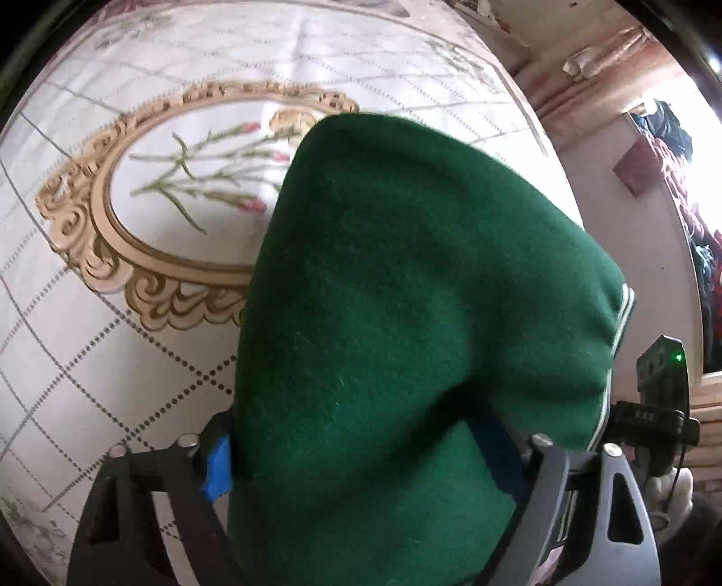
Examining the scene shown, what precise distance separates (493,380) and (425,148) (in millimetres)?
96

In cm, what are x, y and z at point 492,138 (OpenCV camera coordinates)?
(15.3, -19.7, 26.1)

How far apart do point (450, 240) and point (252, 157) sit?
137 mm

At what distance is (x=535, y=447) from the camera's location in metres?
0.065

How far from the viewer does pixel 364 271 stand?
9.2cm

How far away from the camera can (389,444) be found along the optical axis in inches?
3.45

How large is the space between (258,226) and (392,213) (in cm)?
8.9

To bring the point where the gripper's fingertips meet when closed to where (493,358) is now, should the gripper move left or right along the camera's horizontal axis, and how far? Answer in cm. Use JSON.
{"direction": "right", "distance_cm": 5.3}

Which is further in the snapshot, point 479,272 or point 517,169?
point 517,169

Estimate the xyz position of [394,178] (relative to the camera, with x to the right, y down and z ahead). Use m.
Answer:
(0.012, -0.046, 0.093)

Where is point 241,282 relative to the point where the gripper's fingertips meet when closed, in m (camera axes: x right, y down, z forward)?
(-0.064, -0.047, 0.008)

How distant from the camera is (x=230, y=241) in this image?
139 millimetres

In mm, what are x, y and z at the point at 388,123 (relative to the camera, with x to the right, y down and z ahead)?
(10, -70, 91)

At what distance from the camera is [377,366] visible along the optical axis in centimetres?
8.8

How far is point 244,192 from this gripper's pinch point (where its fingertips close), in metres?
0.125

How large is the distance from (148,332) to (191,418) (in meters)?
0.050

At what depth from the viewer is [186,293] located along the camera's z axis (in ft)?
0.412

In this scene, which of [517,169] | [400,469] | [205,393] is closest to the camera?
[400,469]

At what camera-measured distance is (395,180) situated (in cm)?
9.4

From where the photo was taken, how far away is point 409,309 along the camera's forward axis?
9.3 centimetres

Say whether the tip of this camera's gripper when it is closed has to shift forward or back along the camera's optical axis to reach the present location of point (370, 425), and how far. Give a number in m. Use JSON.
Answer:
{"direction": "back", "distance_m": 0.044}

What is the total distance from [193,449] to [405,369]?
0.249 feet

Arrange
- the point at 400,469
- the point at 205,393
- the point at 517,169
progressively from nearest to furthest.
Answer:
the point at 400,469 → the point at 205,393 → the point at 517,169

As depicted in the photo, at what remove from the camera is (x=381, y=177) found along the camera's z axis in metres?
0.093

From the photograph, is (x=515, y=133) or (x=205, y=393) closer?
(x=205, y=393)

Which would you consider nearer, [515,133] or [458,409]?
[458,409]
